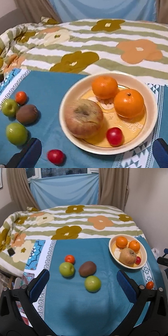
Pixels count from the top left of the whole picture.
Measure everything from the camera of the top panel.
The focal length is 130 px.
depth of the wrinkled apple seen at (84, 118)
approximately 21.3 centimeters
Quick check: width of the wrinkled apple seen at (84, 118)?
approximately 6.7 centimeters
